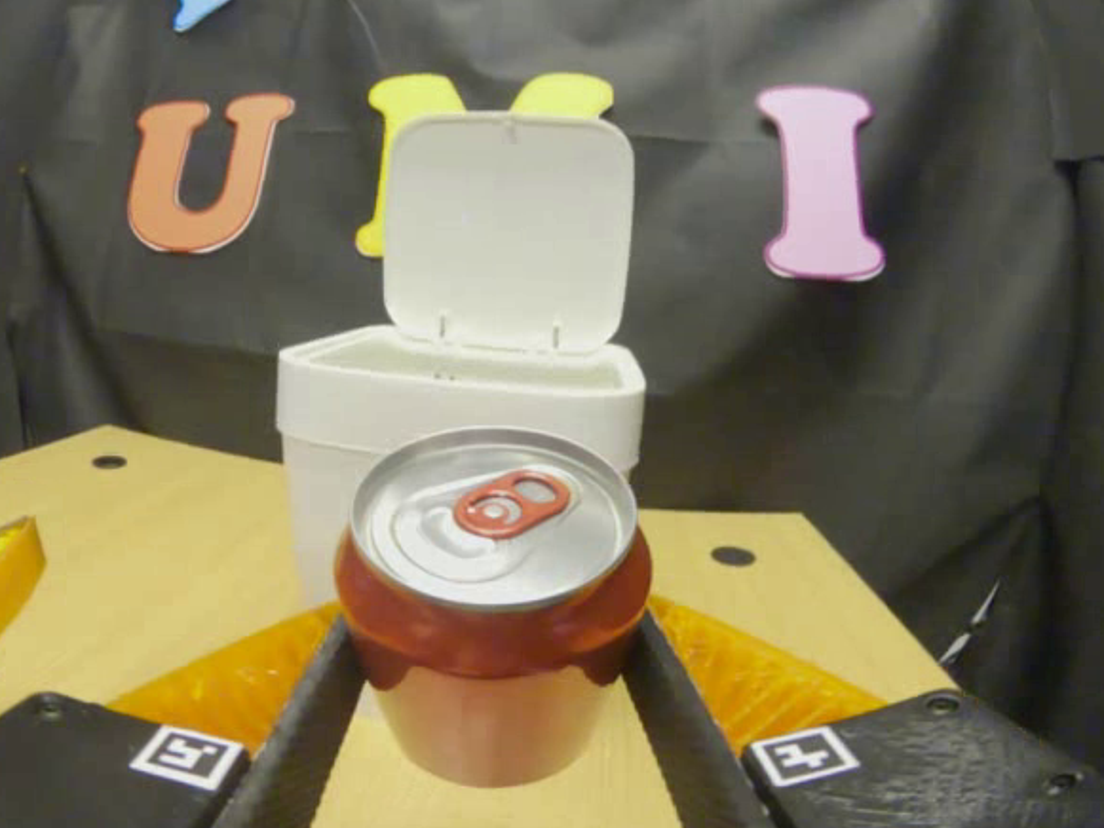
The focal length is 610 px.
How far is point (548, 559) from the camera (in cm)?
10.6
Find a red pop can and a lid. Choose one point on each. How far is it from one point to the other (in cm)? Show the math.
Red pop can: pixel (496, 561), depth ≈ 10.5 cm
Lid: pixel (513, 181), depth ≈ 44.8 cm
Gap in the image plane ≈ 18.2 cm
Depth gap = 44.8 - 10.5 = 34.3 cm
Total distance = sqrt(gap in the image plane^2 + depth gap^2) = sqrt(18.2^2 + 34.3^2) = 38.8 cm
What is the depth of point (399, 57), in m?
0.817
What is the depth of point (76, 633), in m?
0.360
